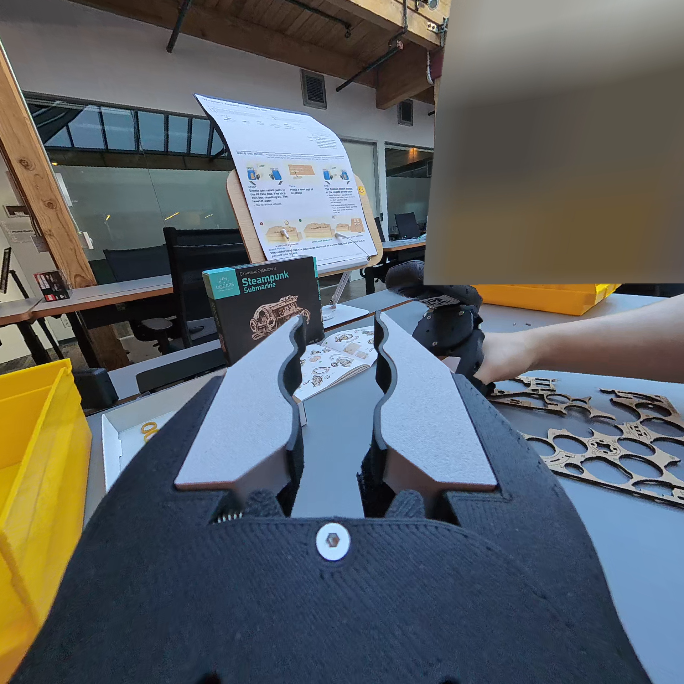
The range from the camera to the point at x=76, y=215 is 318.8 centimetres.
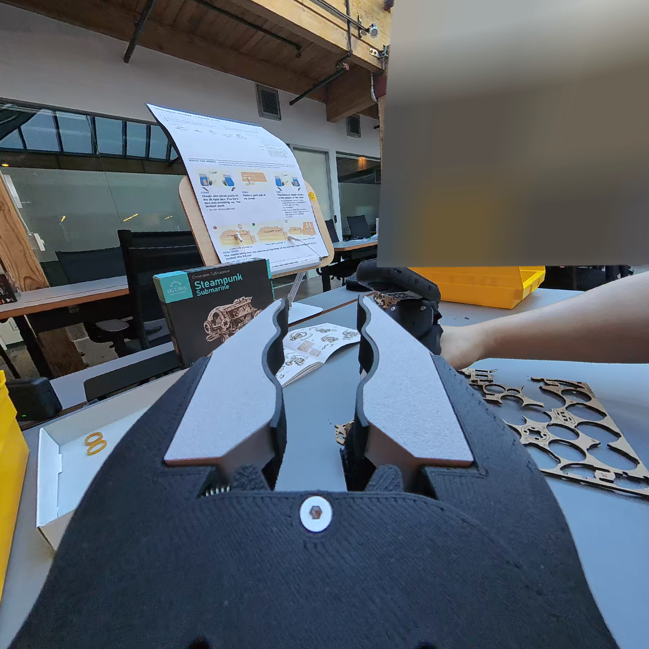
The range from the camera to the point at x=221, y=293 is 47.4 centimetres.
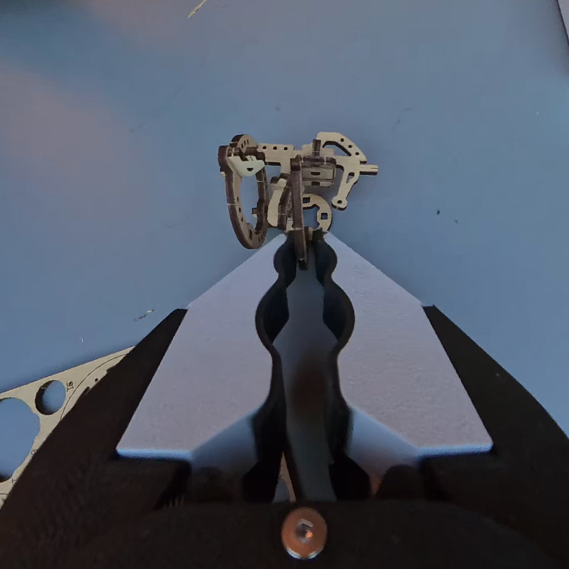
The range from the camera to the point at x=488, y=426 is 6.6 centimetres.
